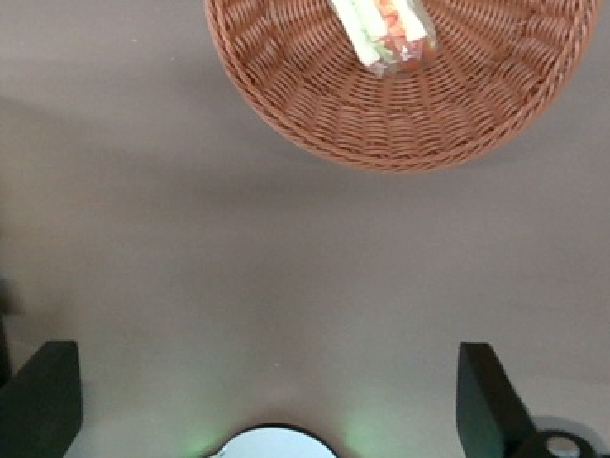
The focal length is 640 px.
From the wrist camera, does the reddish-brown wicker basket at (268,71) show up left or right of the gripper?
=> Left
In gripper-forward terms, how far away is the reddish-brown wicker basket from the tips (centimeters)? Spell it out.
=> Thirty-eight centimetres
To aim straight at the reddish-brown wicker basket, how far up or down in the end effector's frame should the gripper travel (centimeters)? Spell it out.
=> Up by five centimetres
